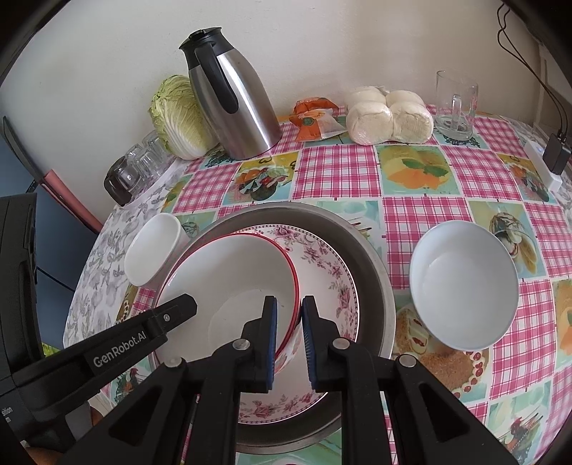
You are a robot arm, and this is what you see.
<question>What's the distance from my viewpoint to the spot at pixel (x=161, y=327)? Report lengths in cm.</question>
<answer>11.2 centimeters.</answer>
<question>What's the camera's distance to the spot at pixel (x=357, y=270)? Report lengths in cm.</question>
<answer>16.4 centimeters.</answer>
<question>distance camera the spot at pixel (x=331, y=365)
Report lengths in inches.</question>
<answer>2.7 inches.</answer>
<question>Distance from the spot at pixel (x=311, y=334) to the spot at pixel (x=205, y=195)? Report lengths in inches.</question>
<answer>14.1 inches.</answer>
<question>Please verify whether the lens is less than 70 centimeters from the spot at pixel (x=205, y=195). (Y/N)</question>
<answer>Y.</answer>
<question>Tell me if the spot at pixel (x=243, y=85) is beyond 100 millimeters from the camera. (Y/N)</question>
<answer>Y.</answer>
